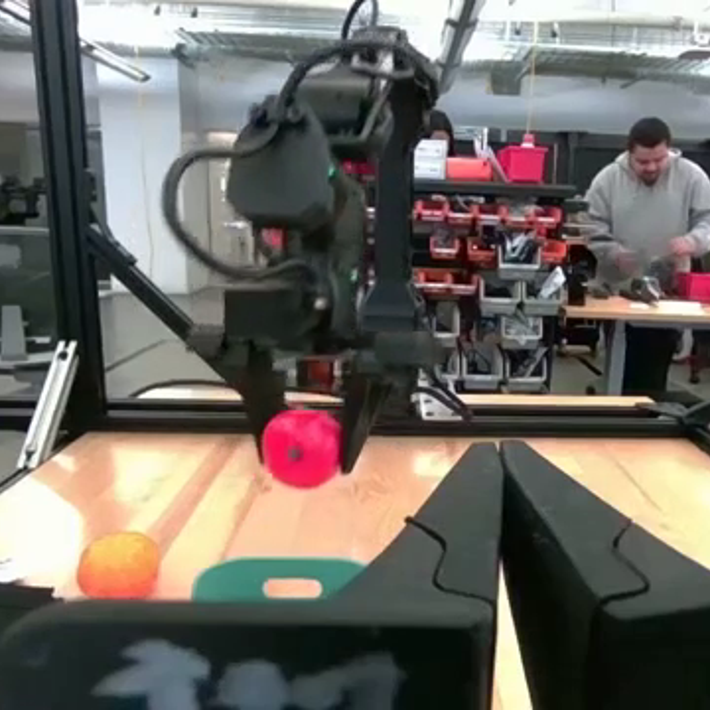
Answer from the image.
the red fruit at pixel (x=300, y=432) measured width: 54 mm
the orange round produce depth (from camera): 416 mm
